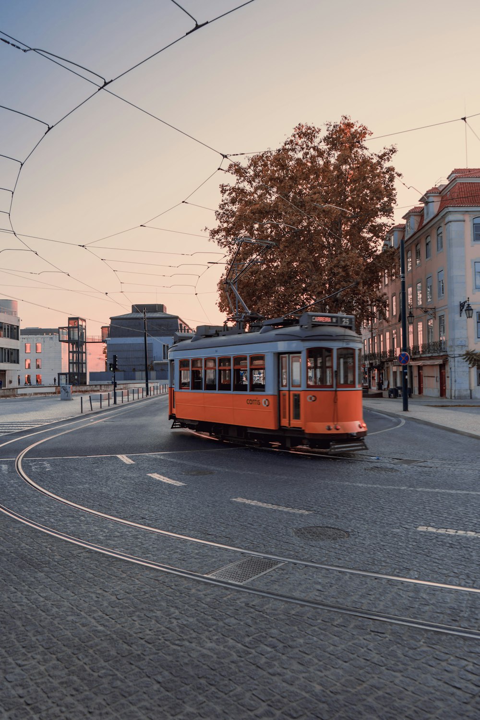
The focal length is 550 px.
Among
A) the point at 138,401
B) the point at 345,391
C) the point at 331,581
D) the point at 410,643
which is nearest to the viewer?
the point at 410,643

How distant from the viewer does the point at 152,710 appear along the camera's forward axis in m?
3.12

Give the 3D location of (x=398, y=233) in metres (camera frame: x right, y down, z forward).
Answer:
(15.60, -12.52, 54.12)

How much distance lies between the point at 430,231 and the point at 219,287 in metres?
19.1

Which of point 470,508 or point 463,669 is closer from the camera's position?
point 463,669

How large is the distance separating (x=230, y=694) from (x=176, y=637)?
80 centimetres

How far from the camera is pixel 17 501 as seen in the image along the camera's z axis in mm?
8594

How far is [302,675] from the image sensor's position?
3.43 meters

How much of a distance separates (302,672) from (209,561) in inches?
87.2

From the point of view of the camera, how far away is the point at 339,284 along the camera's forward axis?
3145cm

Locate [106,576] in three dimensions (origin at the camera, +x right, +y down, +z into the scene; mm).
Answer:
(-1272, 2057, 5219)

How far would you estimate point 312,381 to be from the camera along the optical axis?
12930 mm

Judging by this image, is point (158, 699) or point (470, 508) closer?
point (158, 699)

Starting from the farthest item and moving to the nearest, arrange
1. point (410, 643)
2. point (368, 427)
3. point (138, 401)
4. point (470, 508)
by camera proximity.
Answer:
point (138, 401), point (368, 427), point (470, 508), point (410, 643)

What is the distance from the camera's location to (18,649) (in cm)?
384

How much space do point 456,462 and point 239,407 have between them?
5.58m

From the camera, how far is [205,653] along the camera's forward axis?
3.72 metres

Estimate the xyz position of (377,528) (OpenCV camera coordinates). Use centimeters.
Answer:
(167, 204, 666)

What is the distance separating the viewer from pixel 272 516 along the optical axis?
7.26 metres

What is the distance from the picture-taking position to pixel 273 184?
109ft

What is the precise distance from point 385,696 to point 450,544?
315 centimetres

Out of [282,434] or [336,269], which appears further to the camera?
[336,269]

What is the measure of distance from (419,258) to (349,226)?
50.2ft
